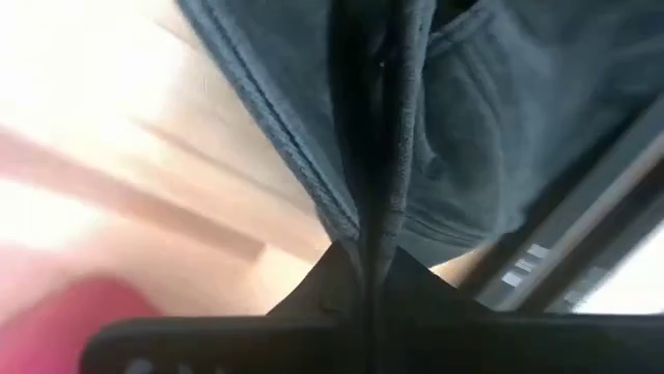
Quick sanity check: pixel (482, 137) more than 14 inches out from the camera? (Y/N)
N.
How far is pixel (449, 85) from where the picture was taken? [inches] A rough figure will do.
Roughly 6 inches.
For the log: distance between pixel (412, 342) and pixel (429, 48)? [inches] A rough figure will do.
Roughly 5 inches.
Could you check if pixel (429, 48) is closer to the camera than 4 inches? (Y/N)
N.
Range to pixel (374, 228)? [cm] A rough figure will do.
Roughly 10 centimetres.
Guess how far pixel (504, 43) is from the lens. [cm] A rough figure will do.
Roughly 16 centimetres.
